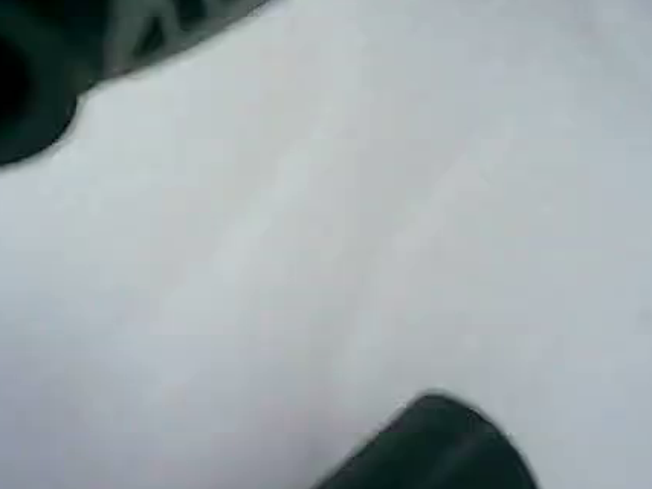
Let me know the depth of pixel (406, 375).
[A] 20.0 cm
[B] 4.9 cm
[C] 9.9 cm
[A]
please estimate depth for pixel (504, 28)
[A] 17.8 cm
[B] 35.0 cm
[A]
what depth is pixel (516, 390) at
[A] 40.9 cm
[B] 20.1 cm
[B]
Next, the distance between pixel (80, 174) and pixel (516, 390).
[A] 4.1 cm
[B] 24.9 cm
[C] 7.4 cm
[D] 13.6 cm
[D]
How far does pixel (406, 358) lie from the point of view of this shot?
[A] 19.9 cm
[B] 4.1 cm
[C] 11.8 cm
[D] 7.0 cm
[A]
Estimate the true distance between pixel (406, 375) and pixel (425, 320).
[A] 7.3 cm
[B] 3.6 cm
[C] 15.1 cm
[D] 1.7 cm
[D]
